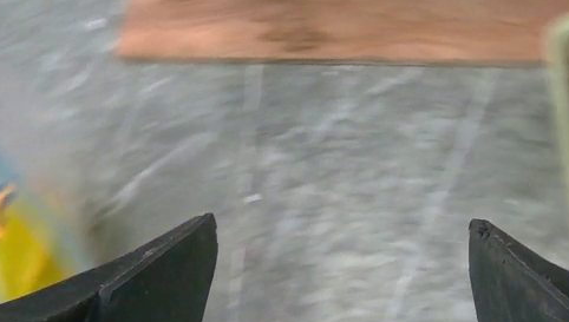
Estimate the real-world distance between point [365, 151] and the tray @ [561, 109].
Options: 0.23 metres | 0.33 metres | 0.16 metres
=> 0.16 metres
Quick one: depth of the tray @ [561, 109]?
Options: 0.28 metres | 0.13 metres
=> 0.28 metres
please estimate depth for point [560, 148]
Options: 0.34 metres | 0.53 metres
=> 0.34 metres
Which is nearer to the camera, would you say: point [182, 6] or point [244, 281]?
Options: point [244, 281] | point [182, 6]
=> point [244, 281]
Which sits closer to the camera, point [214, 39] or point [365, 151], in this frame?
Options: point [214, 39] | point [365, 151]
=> point [365, 151]
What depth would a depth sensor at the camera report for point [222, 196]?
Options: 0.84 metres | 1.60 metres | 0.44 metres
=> 0.44 metres
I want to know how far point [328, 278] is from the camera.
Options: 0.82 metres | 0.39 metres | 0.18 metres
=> 0.39 metres
